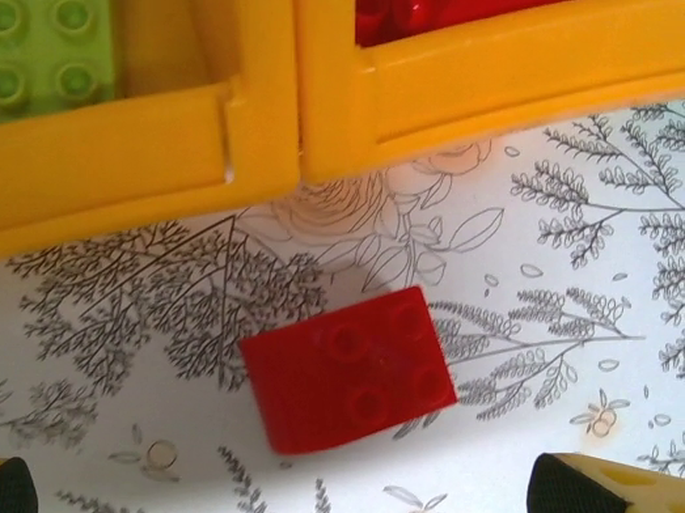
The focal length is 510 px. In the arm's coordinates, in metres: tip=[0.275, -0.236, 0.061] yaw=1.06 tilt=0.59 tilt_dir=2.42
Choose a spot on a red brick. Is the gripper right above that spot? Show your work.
Red brick: at (351, 369)
Going straight down, the gripper lands at: (255, 440)
Gap right in the image ~ 0.021 m
Gap up in the image ~ 0.019 m
Image right, in the arm's axes = (cos(yaw), sin(yaw)) = (cos(1.06), sin(1.06)) = (0.489, 0.872)
Image up, in the arm's axes = (-sin(yaw), cos(yaw)) = (-0.872, 0.489)
Move = gap right * image right + gap up * image up = 0.021 * (0.489, 0.872) + 0.019 * (-0.872, 0.489) = (-0.006, 0.028) m
Target = tip + move = (0.275, -0.236) + (-0.006, 0.028) = (0.269, -0.208) m
Length of the move = sqrt((-0.006)**2 + 0.028**2) = 0.029 m
Lined up (within 0.02 m)? 0.029 >= 0.02, so no
